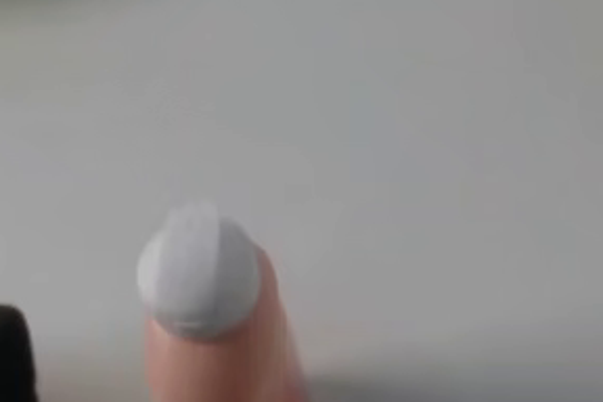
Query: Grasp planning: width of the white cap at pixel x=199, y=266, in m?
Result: About 0.030 meters
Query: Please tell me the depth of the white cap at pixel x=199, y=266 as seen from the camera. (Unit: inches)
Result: About 11.9 inches
